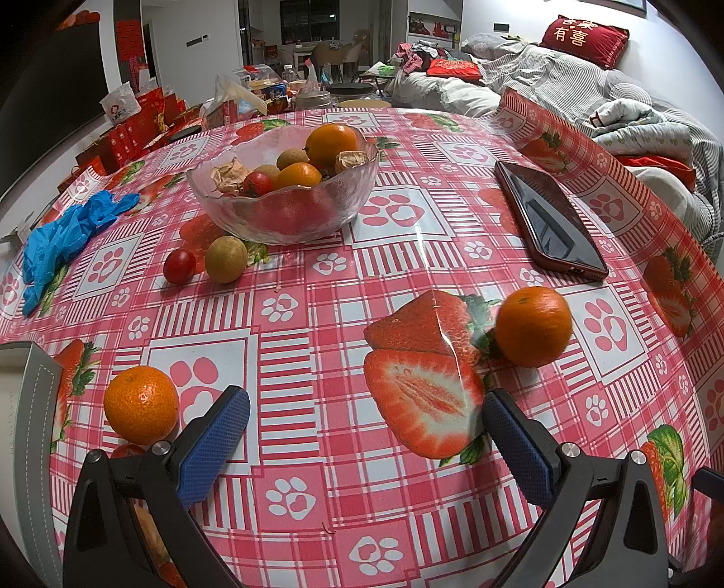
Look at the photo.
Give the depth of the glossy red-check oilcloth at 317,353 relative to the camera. Roughly 0.128 m.
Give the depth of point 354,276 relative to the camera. Roughly 0.157 m.
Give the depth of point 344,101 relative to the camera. Roughly 0.529 m.
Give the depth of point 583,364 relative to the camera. Roughly 0.123 m.
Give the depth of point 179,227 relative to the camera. Roughly 0.190 m.
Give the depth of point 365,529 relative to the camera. Roughly 0.082 m.
